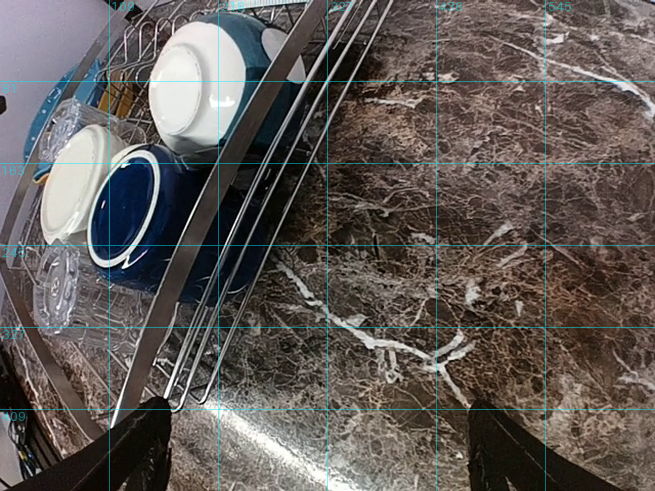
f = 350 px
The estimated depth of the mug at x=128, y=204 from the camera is 176 millimetres.
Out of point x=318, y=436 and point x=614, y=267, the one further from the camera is point x=318, y=436.
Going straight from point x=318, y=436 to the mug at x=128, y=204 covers 187 millimetres.
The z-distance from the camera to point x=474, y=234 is 205 millimetres.
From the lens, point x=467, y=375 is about 186 millimetres away.
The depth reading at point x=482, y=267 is 198 millimetres.
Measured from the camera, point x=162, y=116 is 195 millimetres away.
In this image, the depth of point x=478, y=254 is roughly 201 millimetres.
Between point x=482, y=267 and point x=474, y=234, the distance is 21 millimetres.
